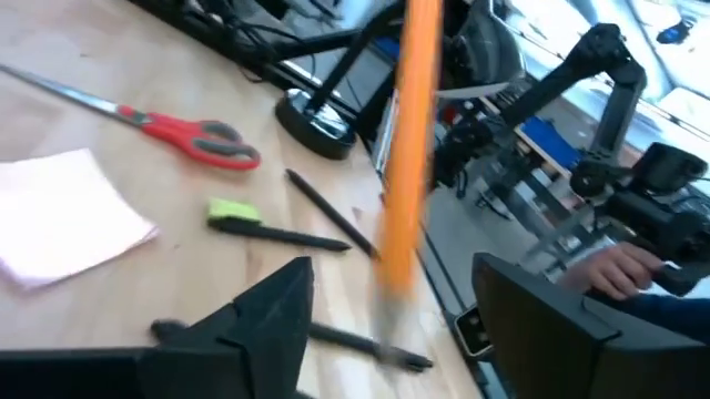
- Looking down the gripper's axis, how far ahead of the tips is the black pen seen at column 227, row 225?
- 15.3 cm
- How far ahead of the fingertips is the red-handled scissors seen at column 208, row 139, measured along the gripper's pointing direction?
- 22.9 cm
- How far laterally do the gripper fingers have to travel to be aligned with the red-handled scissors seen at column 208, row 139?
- left by 14.7 cm
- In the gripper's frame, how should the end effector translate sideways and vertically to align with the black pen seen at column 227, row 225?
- left by 10.9 cm, down by 5.3 cm
